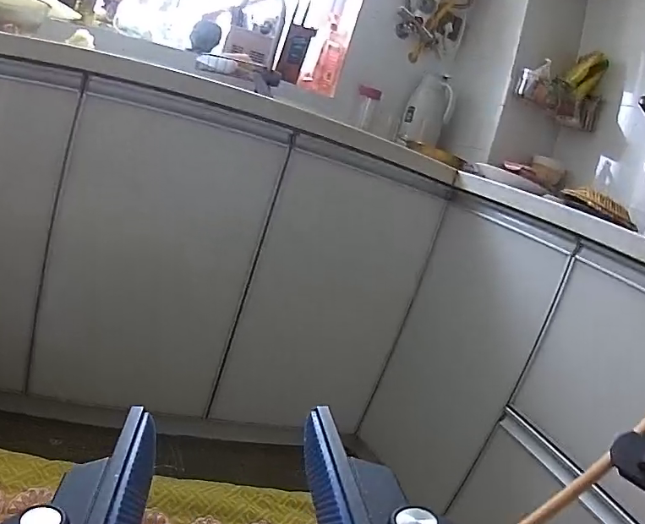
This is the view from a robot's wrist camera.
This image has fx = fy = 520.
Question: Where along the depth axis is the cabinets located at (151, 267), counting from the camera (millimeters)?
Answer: Approx. 961mm

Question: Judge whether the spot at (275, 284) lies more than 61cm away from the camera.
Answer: Yes

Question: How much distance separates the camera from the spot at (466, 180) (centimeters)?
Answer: Approx. 111.5cm

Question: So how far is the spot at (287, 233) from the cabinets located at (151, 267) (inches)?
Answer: Approx. 11.0in

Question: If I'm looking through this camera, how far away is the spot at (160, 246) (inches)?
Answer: Approx. 37.5in

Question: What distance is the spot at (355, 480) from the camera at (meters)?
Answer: Approx. 0.093m

